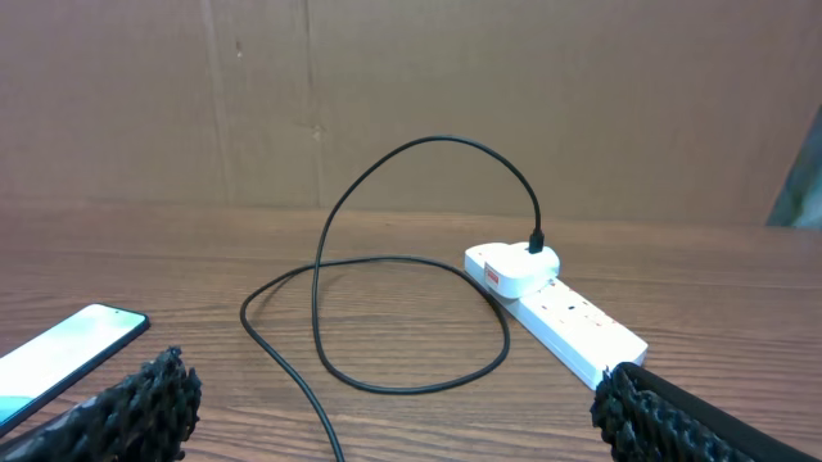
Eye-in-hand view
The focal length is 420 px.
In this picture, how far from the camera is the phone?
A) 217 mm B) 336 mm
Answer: B
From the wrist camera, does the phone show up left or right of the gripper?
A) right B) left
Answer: B
